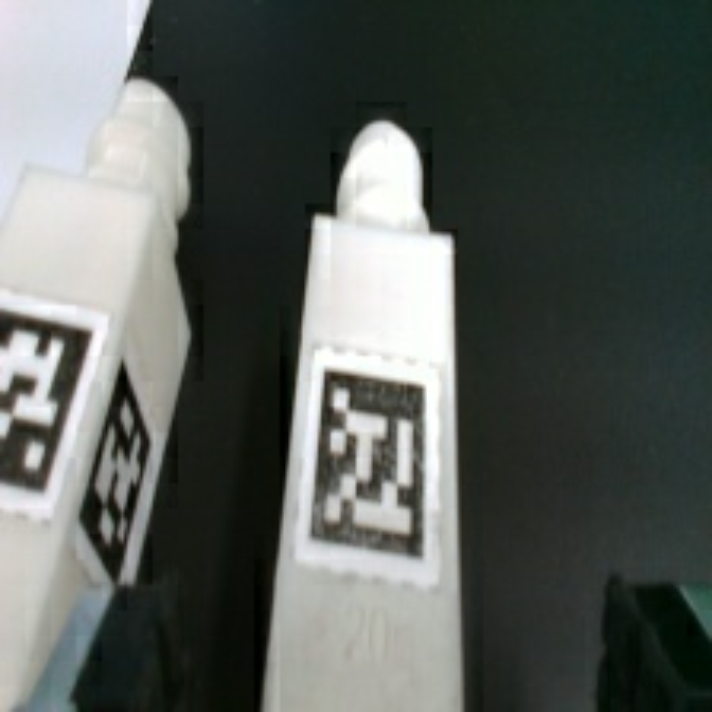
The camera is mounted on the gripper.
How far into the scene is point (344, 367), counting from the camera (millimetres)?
Roughly 93 mm
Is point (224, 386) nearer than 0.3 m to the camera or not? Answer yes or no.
Yes
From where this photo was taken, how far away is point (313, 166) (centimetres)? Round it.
Roughly 15 cm
